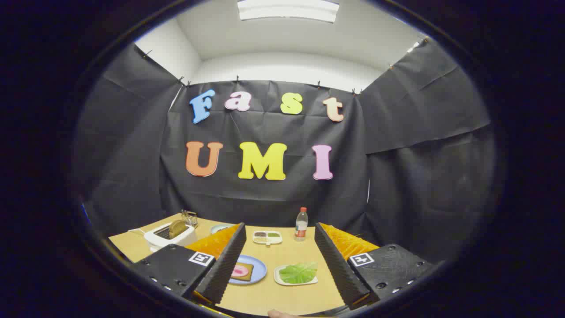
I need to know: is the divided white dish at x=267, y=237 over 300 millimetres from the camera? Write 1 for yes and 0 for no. 1
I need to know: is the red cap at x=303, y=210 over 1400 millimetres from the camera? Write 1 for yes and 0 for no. 0
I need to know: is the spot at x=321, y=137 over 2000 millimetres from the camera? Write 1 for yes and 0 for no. 0
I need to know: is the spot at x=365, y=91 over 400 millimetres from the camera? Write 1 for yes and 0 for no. 1
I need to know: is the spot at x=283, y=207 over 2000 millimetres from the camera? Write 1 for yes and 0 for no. 0
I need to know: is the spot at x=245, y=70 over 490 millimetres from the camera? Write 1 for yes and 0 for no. 1
